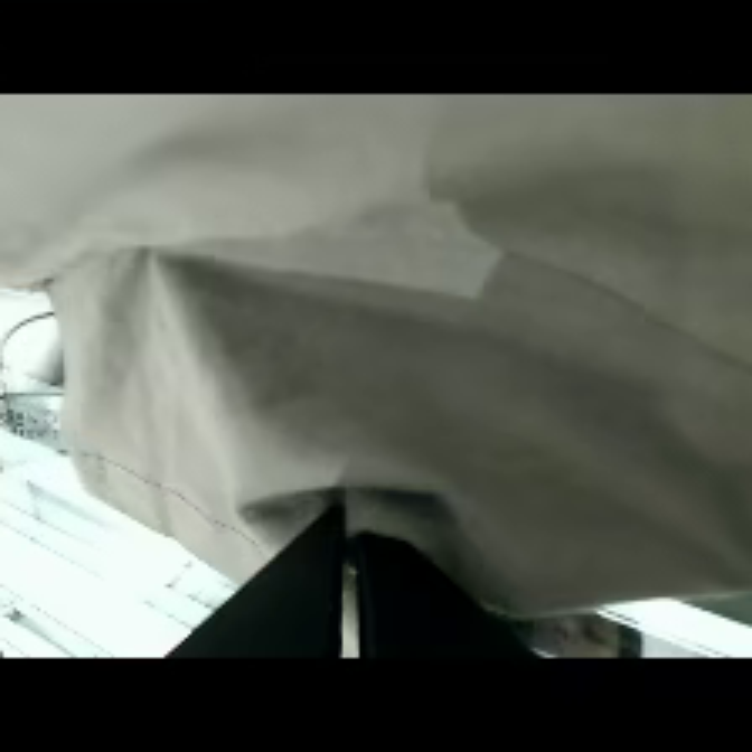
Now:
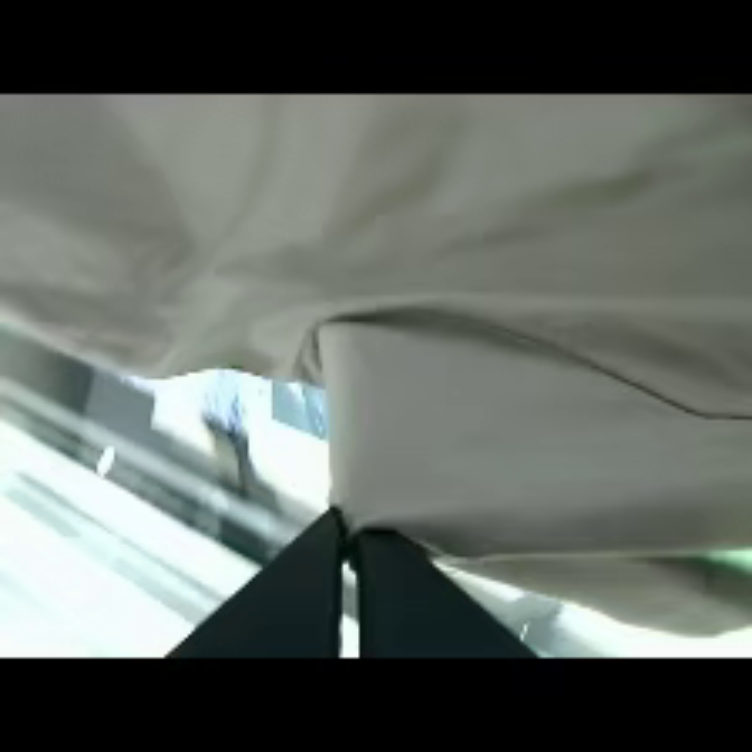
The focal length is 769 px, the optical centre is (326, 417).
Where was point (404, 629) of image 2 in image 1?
on the gripper
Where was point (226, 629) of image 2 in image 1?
on the gripper
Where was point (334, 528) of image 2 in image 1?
on the gripper
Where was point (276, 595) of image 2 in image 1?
on the gripper
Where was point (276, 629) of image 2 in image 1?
on the gripper
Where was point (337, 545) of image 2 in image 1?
on the gripper
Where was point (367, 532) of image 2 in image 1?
on the gripper
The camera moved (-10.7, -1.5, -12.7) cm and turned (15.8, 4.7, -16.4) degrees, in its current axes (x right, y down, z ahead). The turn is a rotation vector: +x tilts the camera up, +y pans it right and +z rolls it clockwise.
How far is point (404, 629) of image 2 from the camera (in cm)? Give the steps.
Same point in image 1: it moves with the camera, so can't triangulate
Estimated depth ≈ 11.0 cm
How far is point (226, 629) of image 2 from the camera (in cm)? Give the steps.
Same point in image 1: it moves with the camera, so can't triangulate
Estimated depth ≈ 10.9 cm
